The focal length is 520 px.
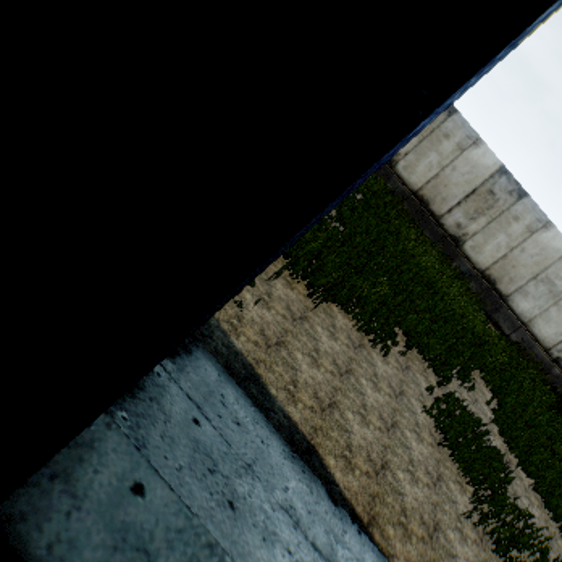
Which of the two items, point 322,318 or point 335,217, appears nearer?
point 322,318

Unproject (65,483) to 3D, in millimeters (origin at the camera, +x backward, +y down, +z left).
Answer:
(-2712, 998, 1045)

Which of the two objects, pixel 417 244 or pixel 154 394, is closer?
pixel 154 394

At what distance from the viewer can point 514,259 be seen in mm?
17231

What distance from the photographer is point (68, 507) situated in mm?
2646

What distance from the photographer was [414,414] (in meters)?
8.07

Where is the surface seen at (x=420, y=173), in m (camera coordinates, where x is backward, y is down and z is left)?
(-17.57, -3.75, -4.95)

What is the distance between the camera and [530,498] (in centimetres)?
953

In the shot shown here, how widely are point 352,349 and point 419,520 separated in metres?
2.58

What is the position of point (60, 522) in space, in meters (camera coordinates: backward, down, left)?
(-2.58, 1.13, 1.01)

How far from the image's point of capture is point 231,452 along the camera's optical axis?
411 cm

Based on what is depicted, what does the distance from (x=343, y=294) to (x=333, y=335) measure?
0.89 m

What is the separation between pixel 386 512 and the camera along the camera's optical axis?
19.1 feet

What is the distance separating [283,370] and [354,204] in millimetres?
7930

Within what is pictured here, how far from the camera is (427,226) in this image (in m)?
17.9

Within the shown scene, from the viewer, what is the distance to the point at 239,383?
5387mm

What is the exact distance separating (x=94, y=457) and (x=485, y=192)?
54.8ft

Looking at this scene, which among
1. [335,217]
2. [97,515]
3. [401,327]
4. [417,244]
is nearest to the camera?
[97,515]

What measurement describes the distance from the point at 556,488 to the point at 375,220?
297 inches

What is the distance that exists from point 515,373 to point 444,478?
7777 mm

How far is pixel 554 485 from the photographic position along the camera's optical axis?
35.4ft

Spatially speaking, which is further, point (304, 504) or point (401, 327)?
point (401, 327)

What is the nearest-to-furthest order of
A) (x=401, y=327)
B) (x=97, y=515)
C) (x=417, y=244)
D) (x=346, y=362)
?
1. (x=97, y=515)
2. (x=346, y=362)
3. (x=401, y=327)
4. (x=417, y=244)
